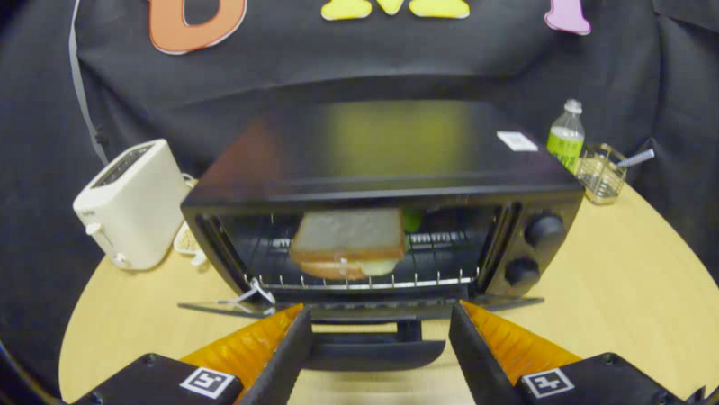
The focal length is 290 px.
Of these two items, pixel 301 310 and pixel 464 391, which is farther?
pixel 464 391

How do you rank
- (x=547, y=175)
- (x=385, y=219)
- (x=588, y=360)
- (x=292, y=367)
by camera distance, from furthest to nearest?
(x=385, y=219), (x=547, y=175), (x=292, y=367), (x=588, y=360)

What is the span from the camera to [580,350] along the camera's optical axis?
0.21 meters

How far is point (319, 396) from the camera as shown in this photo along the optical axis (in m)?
0.22

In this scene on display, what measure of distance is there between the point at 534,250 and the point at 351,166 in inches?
7.30

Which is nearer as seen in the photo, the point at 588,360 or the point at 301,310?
the point at 588,360

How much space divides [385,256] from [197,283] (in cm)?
28.7

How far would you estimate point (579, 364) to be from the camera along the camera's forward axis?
0.06m

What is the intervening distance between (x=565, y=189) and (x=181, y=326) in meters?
0.46

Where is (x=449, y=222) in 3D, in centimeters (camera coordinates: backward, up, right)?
(-35.7, -3.0, 11.4)

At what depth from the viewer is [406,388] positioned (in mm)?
226

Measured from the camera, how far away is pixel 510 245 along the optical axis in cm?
22.9

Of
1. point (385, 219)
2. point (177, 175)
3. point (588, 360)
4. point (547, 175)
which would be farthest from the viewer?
point (177, 175)

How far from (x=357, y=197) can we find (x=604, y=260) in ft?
1.34

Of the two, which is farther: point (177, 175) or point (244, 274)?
point (177, 175)

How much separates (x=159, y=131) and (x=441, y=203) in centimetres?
85.2

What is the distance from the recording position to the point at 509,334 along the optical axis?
0.10 meters

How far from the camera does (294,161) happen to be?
0.822 ft

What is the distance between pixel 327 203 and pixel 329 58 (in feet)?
1.81

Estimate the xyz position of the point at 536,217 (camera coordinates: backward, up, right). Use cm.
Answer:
(-20.5, -1.5, 14.4)

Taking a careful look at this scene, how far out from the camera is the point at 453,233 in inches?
14.19

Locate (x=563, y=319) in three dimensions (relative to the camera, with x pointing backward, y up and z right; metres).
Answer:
(-0.262, -0.168, 0.246)

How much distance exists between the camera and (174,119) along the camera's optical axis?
665mm
